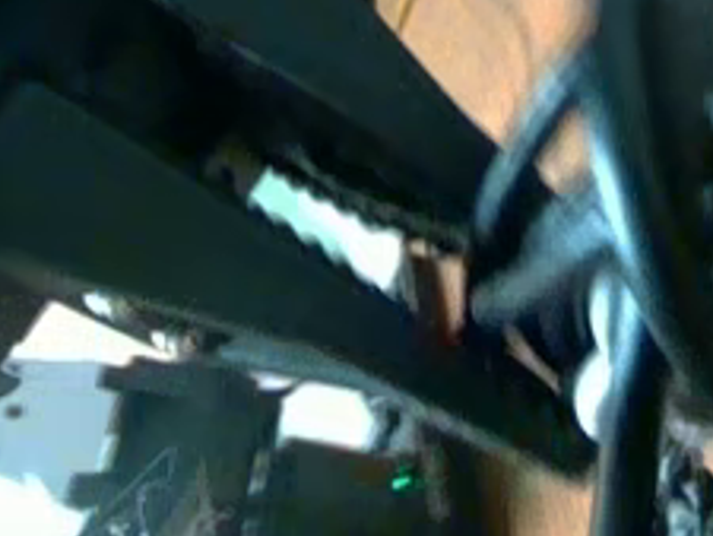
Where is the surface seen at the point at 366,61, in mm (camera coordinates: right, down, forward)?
(1, -24, 119)

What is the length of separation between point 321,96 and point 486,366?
0.118 feet

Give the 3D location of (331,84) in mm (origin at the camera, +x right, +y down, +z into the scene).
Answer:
(-3, -21, 118)

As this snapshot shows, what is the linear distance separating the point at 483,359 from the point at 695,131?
5.1cm

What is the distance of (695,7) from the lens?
0.237 feet

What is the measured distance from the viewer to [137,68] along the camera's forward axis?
130 mm

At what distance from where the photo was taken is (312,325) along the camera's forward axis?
115 millimetres

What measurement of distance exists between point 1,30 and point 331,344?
2.12 inches

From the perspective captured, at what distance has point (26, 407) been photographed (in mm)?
420

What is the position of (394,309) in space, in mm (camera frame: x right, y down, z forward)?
(4, 4, 116)

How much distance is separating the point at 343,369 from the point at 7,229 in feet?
0.134

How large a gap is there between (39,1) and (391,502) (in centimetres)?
37.7

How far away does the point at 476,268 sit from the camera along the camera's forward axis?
11.8 cm

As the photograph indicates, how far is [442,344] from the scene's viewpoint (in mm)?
116

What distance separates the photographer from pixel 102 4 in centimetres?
12.4

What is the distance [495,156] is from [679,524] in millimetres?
53

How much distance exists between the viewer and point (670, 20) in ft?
0.234

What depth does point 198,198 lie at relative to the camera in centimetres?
11.6
